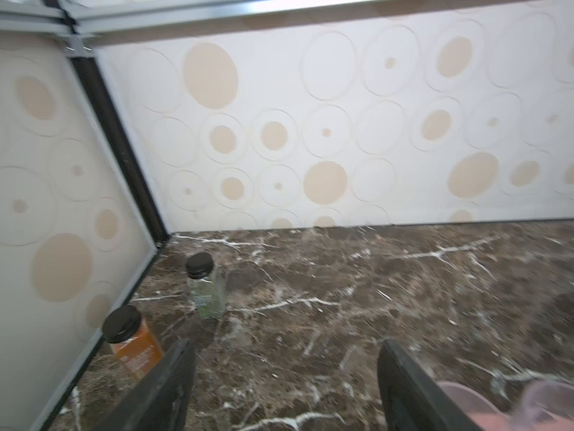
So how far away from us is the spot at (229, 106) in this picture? It's 48.9cm away.
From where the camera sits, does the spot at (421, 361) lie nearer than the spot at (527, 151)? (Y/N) Y
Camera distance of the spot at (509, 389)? It's 30.7cm away.
